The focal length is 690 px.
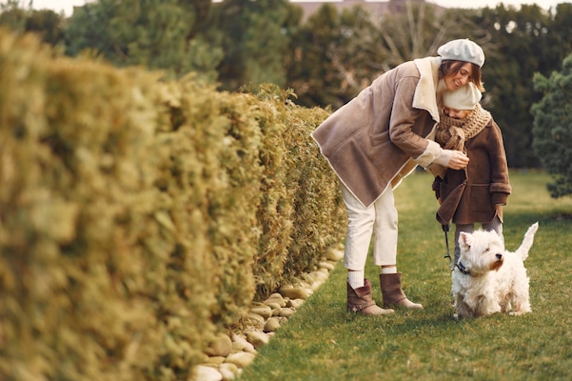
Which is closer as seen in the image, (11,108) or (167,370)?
(11,108)

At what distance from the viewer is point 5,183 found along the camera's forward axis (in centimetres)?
198

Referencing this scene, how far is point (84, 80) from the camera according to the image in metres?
2.20

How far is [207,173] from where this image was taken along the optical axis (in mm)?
3292

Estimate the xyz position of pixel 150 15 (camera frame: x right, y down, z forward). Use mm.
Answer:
(-3682, -4758, 18847)

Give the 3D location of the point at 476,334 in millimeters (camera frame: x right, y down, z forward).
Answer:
(1190, 902, 4322)

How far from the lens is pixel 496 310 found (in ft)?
15.7

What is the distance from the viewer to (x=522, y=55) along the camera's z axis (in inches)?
883

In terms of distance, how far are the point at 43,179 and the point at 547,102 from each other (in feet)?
29.4

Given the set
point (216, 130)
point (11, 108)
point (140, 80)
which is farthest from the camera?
point (216, 130)

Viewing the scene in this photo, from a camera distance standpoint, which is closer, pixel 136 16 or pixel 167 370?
pixel 167 370

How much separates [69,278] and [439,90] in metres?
3.26

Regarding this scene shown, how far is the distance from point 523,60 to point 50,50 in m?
22.0

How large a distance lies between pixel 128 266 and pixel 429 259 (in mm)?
5331

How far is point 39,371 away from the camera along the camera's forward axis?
213 cm

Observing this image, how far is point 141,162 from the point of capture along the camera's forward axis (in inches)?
100

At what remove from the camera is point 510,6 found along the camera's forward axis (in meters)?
22.8

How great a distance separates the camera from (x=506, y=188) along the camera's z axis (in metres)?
4.95

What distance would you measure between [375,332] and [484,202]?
133 centimetres

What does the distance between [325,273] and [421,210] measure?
545cm

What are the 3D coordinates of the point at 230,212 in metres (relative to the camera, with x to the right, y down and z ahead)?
(-0.29, 0.12, 3.66)

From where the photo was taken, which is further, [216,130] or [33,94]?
[216,130]

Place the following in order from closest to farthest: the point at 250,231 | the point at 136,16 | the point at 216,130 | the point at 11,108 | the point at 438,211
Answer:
the point at 11,108 → the point at 216,130 → the point at 250,231 → the point at 438,211 → the point at 136,16
